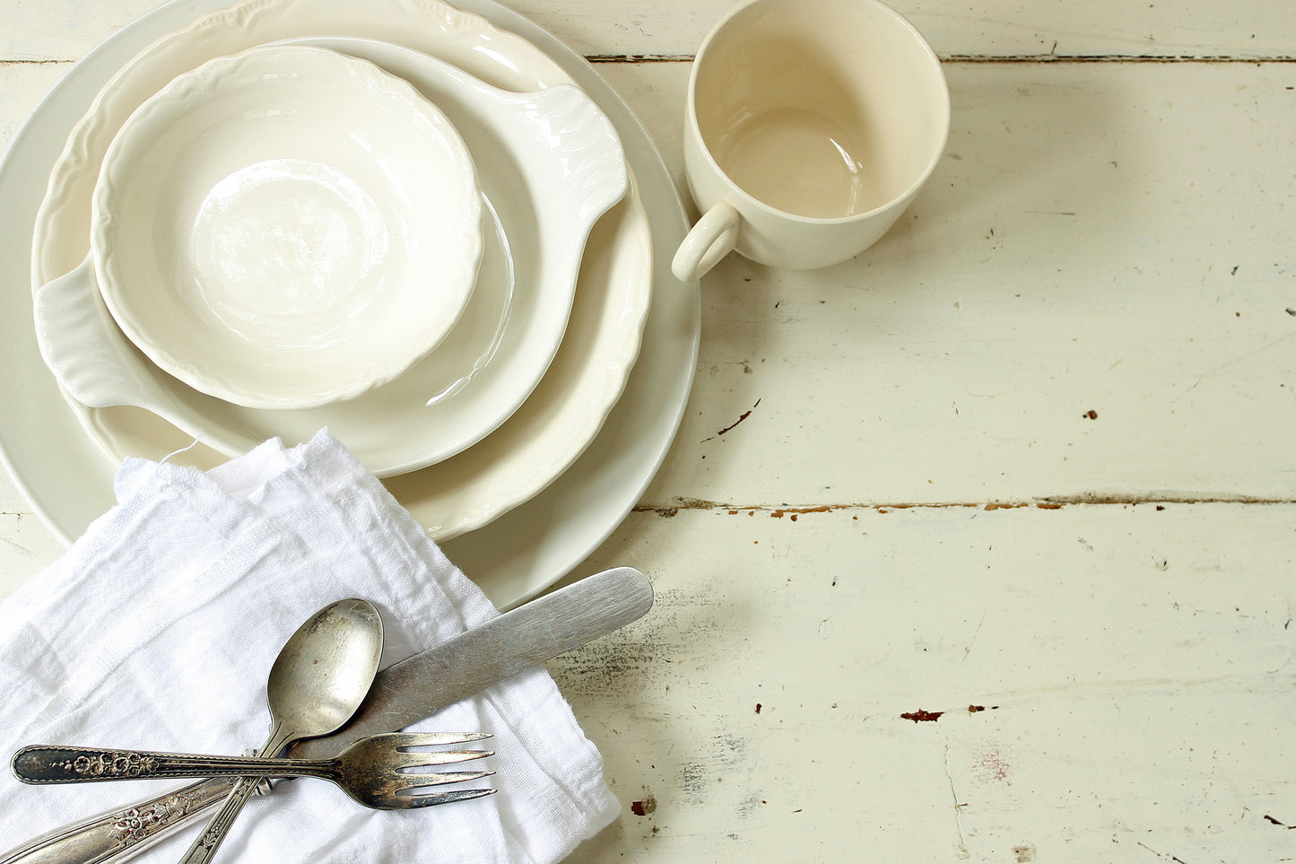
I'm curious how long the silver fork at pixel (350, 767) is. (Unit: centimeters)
16.7 cm

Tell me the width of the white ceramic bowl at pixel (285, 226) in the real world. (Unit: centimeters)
14.8 cm

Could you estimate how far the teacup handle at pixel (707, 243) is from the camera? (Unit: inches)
17.1 in

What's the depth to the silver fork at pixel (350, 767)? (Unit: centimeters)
41.2 cm

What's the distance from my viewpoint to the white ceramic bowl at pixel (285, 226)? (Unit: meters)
0.452 m

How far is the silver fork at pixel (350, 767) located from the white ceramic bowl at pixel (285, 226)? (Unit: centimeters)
20.4 cm

